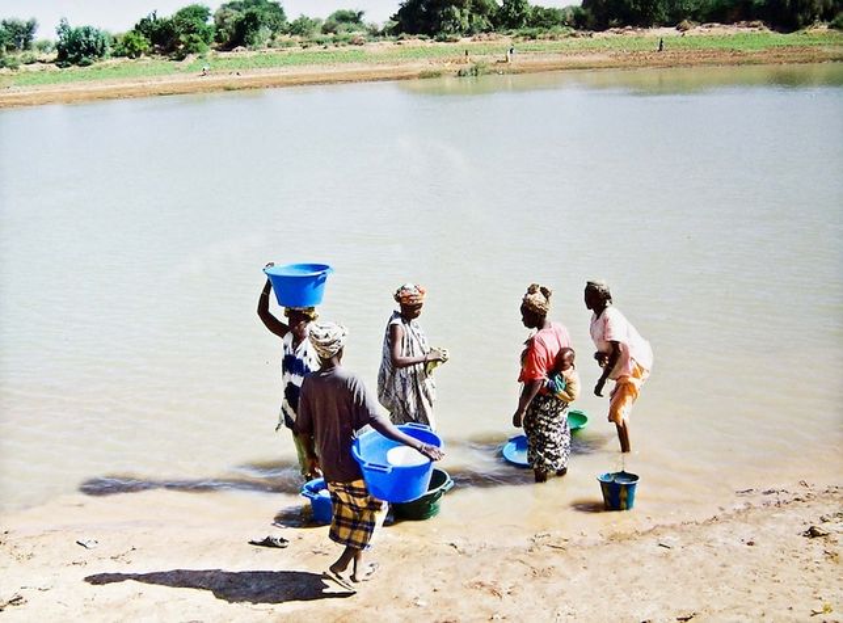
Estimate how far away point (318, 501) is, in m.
5.49
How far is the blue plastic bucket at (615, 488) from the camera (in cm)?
555.9
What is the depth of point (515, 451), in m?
6.55
